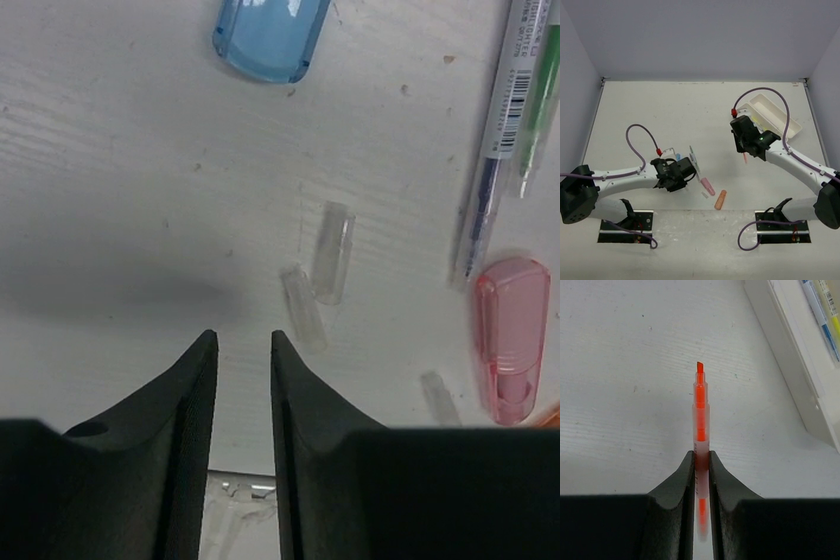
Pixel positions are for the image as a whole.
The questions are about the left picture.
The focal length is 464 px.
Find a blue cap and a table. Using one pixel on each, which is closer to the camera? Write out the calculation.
Blue cap: at (271, 33), depth ≈ 11.8 cm
Table: at (90, 179), depth ≈ 14.2 cm
Depths: 11.8 < 14.2
Closer: blue cap
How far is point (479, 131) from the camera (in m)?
0.15
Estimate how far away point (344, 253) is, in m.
0.17
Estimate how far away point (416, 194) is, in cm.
16.0
